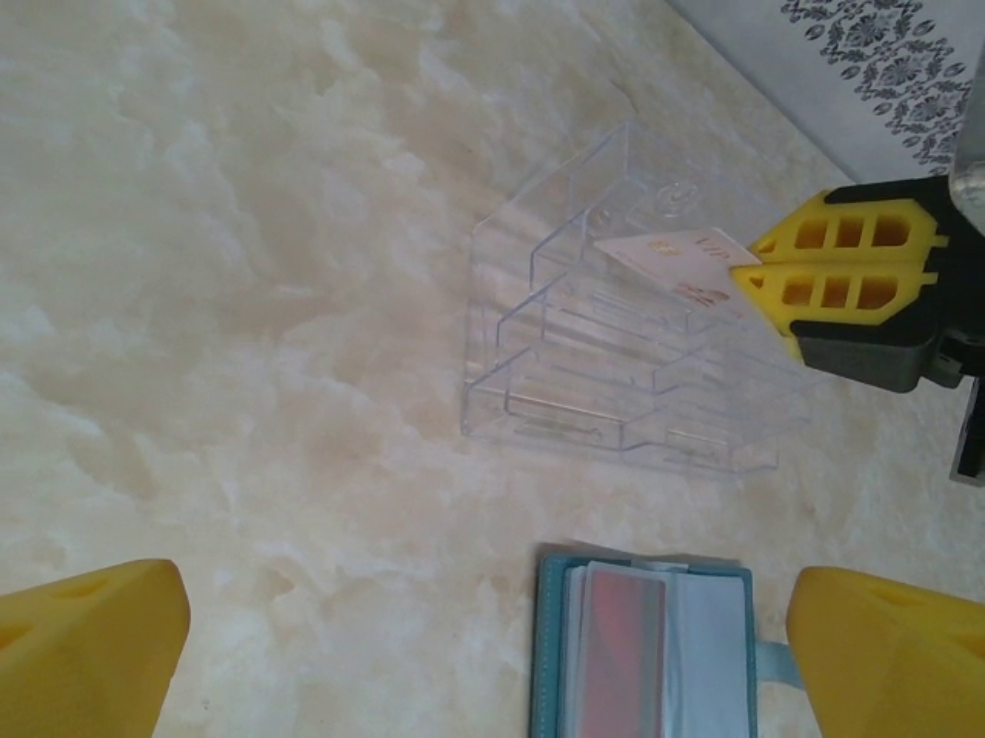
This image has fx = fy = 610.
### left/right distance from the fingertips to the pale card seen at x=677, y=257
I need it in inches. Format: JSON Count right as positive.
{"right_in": 2.7}

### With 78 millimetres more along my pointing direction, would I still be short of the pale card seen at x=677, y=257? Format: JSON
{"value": true}

